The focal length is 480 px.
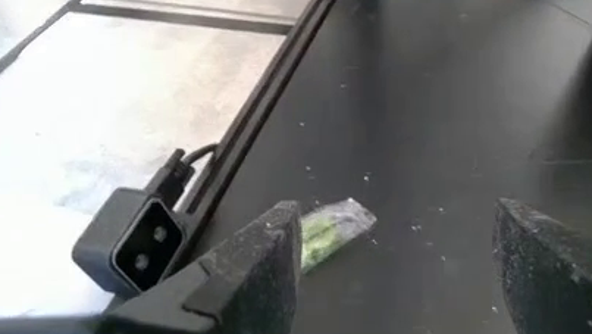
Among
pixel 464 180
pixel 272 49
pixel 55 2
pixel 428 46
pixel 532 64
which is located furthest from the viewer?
pixel 55 2

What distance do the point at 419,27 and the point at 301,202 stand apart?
20.6 centimetres

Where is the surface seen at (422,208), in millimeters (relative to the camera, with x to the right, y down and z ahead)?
(78, 25, 288)

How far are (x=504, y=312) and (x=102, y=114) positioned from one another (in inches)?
61.73

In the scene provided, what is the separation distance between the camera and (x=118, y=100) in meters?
1.63

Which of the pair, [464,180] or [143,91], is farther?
[143,91]

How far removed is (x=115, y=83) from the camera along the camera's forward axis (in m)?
1.70

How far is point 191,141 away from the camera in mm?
1454

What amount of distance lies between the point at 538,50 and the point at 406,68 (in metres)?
0.11

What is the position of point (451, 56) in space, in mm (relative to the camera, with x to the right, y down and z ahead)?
(128, -90, 374)

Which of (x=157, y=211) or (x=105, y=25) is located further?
(x=105, y=25)

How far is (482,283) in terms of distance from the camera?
0.25 meters

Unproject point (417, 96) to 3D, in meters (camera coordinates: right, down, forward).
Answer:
(0.093, -0.054, 0.352)

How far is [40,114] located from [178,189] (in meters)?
1.57

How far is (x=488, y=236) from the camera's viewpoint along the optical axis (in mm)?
268

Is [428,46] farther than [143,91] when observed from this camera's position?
No

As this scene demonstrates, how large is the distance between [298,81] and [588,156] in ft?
0.72

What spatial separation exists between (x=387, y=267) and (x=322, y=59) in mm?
199

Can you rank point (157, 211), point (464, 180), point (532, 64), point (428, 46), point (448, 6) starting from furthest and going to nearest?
point (448, 6) > point (428, 46) > point (532, 64) > point (464, 180) > point (157, 211)

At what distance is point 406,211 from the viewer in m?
0.29

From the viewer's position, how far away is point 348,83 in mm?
374

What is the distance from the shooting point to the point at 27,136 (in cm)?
159.6

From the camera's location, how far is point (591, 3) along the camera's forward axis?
1.281 feet
